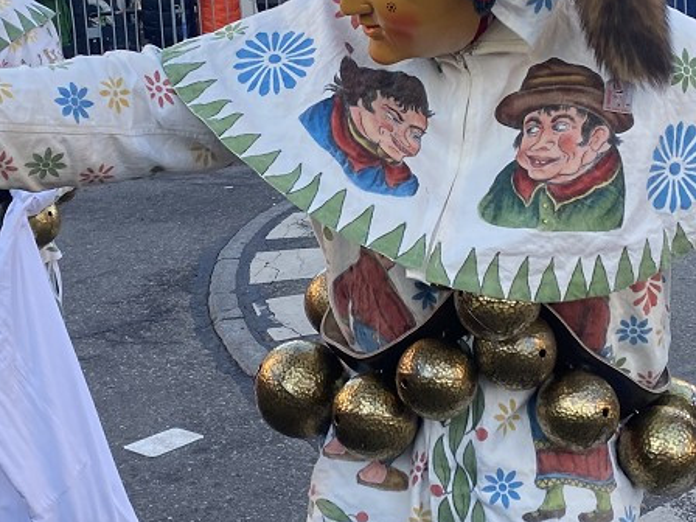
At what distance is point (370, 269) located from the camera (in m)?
2.06

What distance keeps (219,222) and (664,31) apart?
6.18 m

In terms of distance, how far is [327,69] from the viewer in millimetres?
2052

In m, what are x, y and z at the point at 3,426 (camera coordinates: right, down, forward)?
(-0.82, 0.39, 3.18)

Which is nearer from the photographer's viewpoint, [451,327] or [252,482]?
[451,327]

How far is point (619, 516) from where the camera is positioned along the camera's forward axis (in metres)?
2.04

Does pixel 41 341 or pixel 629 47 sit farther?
pixel 41 341

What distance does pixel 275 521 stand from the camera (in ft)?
13.5

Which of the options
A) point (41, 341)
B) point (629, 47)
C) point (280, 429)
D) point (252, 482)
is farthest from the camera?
point (252, 482)

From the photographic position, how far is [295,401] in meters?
2.14

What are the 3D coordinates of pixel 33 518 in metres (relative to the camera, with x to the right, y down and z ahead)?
(-0.76, 0.62, 3.24)

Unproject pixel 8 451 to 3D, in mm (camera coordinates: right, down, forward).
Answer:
(-807, 451, 3193)

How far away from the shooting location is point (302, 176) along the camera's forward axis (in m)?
2.00

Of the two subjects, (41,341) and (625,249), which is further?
(41,341)

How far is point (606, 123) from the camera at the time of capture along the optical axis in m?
1.94

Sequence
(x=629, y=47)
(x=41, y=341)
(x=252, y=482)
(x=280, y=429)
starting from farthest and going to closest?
(x=252, y=482) → (x=41, y=341) → (x=280, y=429) → (x=629, y=47)

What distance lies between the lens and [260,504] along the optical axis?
4218 millimetres

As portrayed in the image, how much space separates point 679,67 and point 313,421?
0.78 metres

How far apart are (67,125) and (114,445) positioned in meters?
2.84

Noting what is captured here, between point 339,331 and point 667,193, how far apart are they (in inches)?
22.1

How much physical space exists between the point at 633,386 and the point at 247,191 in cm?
692

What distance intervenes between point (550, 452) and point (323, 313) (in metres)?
0.44

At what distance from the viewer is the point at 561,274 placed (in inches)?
75.2
